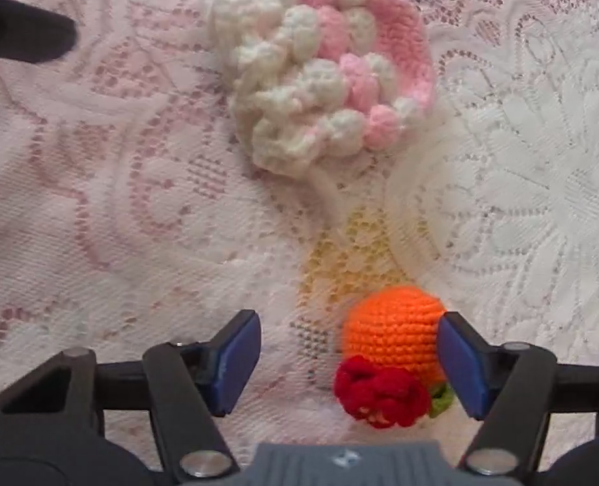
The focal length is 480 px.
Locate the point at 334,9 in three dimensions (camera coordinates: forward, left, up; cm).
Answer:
(16.7, -1.2, 8.7)

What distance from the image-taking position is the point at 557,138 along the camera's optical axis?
235 millimetres

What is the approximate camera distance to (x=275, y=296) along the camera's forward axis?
17.9 centimetres

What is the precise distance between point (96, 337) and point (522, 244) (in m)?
0.192

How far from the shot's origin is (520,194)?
22.3 centimetres

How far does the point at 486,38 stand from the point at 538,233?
0.351 feet

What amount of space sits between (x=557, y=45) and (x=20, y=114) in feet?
0.931

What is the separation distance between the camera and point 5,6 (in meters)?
0.086

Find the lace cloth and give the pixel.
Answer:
(553, 185)

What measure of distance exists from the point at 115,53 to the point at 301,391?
14.6 centimetres

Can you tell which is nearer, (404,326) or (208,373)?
(208,373)

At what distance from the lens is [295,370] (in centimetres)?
17.8

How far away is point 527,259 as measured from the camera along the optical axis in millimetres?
220

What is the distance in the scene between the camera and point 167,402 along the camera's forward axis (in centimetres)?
7.6

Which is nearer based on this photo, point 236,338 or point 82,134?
point 236,338

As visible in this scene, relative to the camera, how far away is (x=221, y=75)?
0.170 m

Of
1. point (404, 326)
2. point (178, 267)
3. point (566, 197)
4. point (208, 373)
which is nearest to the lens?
point (208, 373)

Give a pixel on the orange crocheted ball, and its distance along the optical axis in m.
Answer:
[396,329], 0.144 m

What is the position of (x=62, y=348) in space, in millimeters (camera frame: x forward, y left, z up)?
(153, 83, -37)
